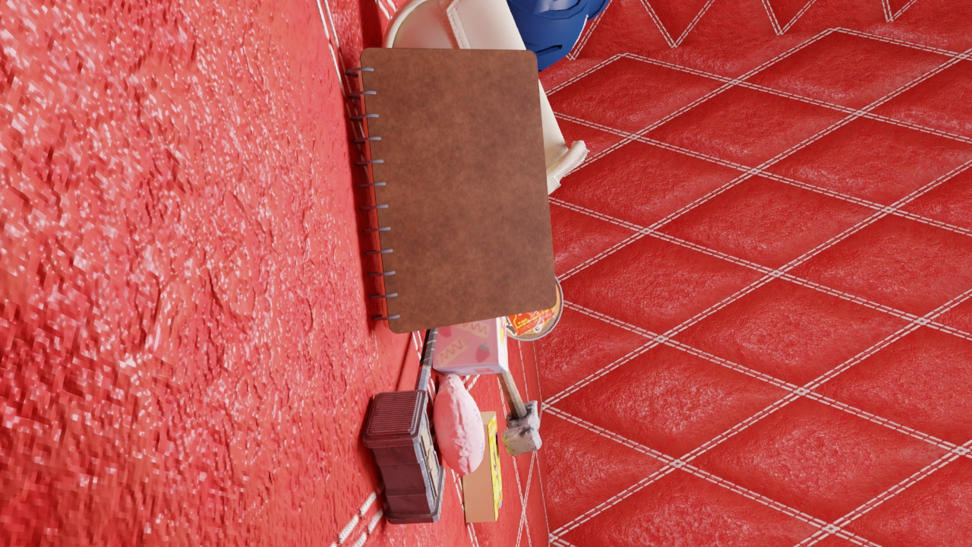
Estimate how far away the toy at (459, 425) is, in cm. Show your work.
Edges: (449, 374), (467, 474)
Real size ≈ 11.4 cm
Size in pixels = sqrt((467 - 449)^2 + (474 - 374)^2) = 102 px
Focal length ≈ 700 px
Depth = focal length * real size / size in pixels = 700 * 11.4 / 102 = 78.2 cm
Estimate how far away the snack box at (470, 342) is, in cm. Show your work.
Edges: (435, 346), (507, 346)
Real size ≈ 8.5 cm
Size in pixels = 507 - 435 = 72 px
Depth = focal length * real size / size in pixels = 700 * 8.5 / 72 = 82.6 cm
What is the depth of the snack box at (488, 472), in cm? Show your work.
Edges: (480, 412), (488, 521)
Real size ≈ 14.9 cm
Size in pixels = sqrt((488 - 480)^2 + (521 - 412)^2) = 109 px
Depth = focal length * real size / size in pixels = 700 * 14.9 / 109 = 95.7 cm
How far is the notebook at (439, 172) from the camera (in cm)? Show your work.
Edges: (437, 48), (462, 324)
Real size ≈ 23.2 cm
Size in pixels = sqrt((462 - 437)^2 + (324 - 48)^2) = 277 px
Depth = focal length * real size / size in pixels = 700 * 23.2 / 277 = 58.6 cm
